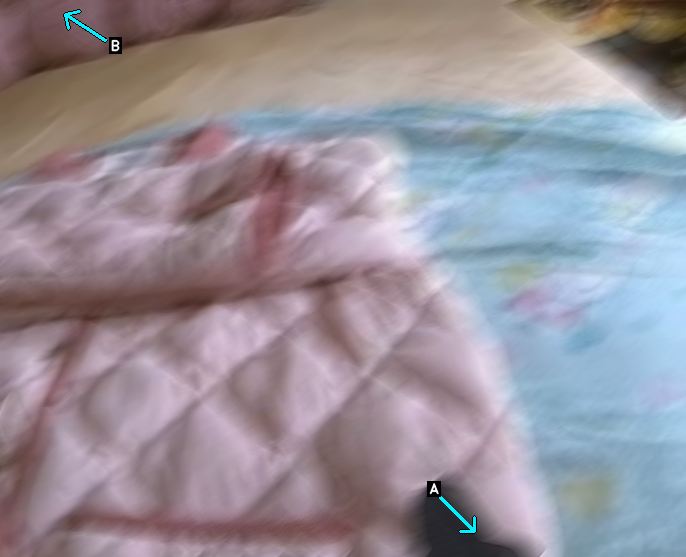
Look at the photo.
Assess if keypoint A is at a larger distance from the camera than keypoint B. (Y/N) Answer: N
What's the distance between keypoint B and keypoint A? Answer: Approximately 156.7 cm
